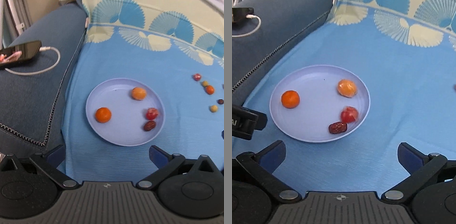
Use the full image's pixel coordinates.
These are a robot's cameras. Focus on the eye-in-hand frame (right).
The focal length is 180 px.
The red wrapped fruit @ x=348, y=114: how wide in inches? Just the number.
1.3
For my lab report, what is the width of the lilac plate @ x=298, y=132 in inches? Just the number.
7.8
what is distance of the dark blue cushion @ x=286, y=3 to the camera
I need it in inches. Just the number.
16.8
